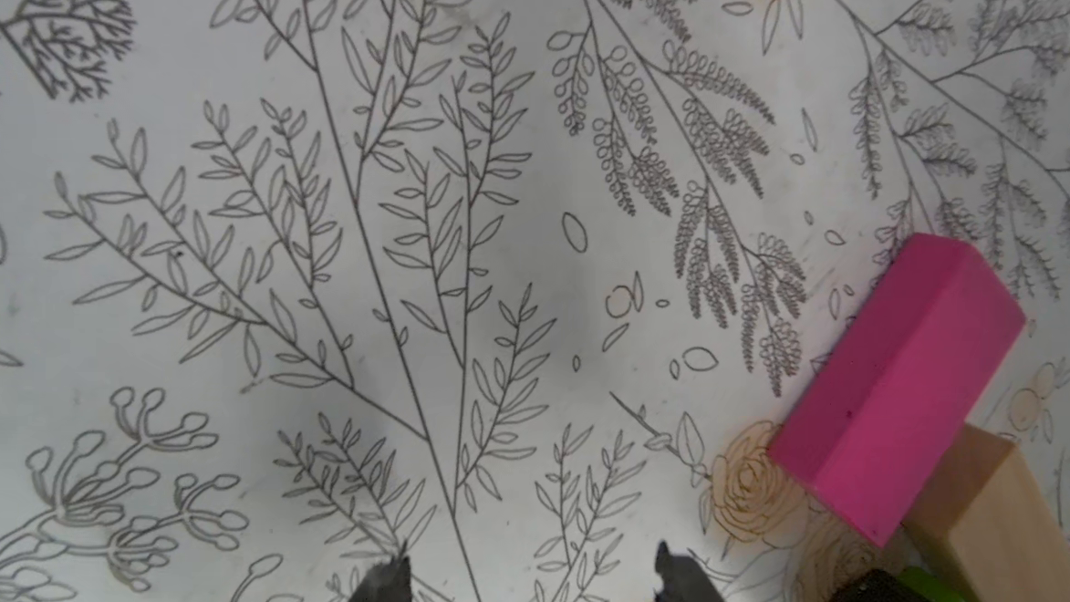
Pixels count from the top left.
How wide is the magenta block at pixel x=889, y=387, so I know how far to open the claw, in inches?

1.3 inches

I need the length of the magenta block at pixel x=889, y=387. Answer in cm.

6.1 centimetres

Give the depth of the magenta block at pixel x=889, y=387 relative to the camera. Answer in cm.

13.0 centimetres

